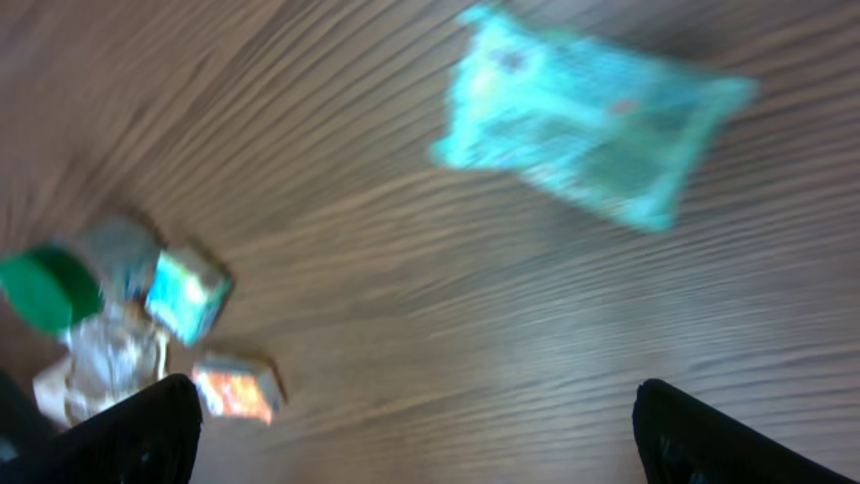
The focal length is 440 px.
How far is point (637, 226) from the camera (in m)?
0.231
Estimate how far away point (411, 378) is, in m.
0.335
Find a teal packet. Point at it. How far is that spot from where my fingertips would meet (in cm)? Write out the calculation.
Where the fingertips would meet: at (425, 400), depth: about 9.5 cm
Teal packet: at (583, 113), depth: about 20.3 cm
Forward = object depth - fingertip depth = 20.3 - 9.5 = 10.8 cm
Right of the fingertips: about 7.4 cm
Down from the fingertips: about -9.4 cm
Straight-line distance = sqrt(forward^2 + right^2 + down^2) = sqrt(10.8^2 + 7.4^2 + (-9.4)^2) = 16.1 cm
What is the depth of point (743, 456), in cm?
6.4
